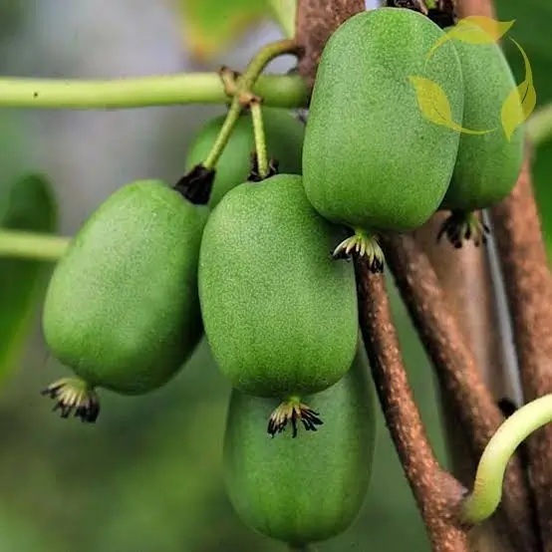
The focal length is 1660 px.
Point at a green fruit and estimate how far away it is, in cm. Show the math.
Pixel: (275, 292)
Opposite edges: (255, 184), (295, 402)
Span in the image = √((295 - 255)² + (402 - 184)²) = 222 px
Real span ≈ 2.8 cm
Depth = focal length × real span / span in the image = 1660 × 2.8 / 222 = 20.9 cm
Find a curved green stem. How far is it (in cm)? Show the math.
Pixel: (246, 94)
Opposite edges: (203, 165), (279, 40)
Span in the image = √((279 - 203)² + (165 - 40)²) = 146 px
Real span ≈ 2.1 cm
Depth = focal length × real span / span in the image = 1660 × 2.1 / 146 = 23.9 cm
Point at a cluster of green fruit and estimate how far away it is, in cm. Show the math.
Pixel: (282, 263)
Opposite edges: (95, 418), (441, 32)
Span in the image = √((441 - 95)² + (418 - 32)²) = 518 px
Real span ≈ 6.9 cm
Depth = focal length × real span / span in the image = 1660 × 6.9 / 518 = 22.1 cm
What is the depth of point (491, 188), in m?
0.228
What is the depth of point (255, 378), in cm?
21.3
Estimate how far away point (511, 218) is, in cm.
24.2
